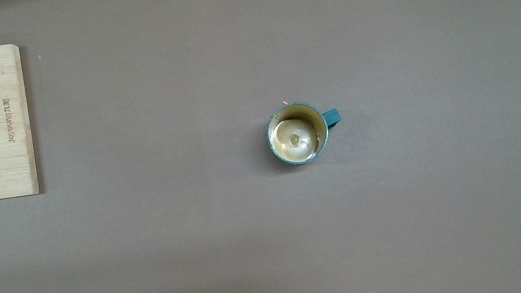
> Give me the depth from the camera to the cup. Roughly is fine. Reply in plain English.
Looks like 60 centimeters.
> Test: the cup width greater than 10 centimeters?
No
